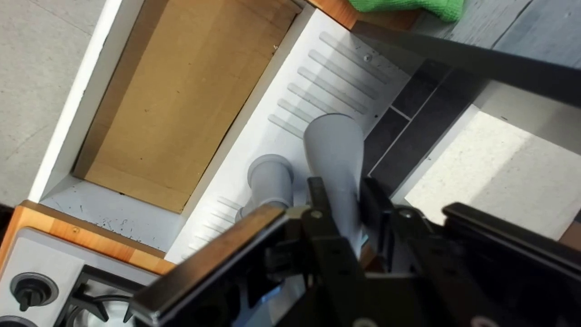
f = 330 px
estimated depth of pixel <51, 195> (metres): 0.37
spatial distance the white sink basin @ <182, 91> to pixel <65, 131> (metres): 0.13
